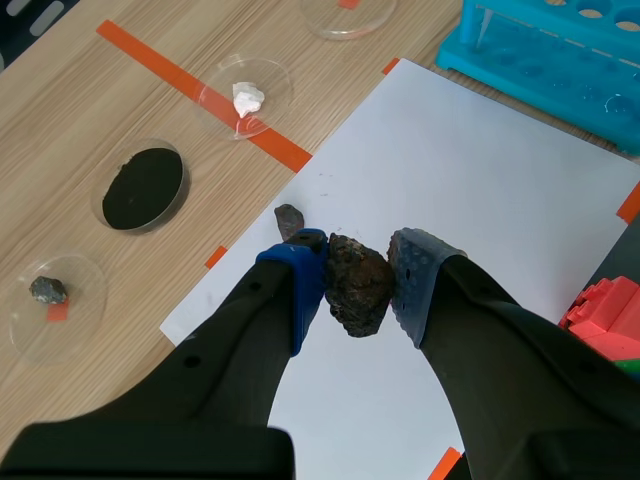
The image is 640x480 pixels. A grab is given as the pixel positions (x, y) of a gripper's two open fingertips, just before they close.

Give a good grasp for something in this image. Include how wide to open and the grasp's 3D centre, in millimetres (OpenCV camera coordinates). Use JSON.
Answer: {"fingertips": [[226, 109], [275, 91]], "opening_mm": 47, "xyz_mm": [-65, -130, 348]}

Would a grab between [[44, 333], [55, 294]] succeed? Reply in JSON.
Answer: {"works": false, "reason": "finger_hits_object"}

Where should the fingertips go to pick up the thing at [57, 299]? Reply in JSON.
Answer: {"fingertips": [[45, 317], [68, 269]]}

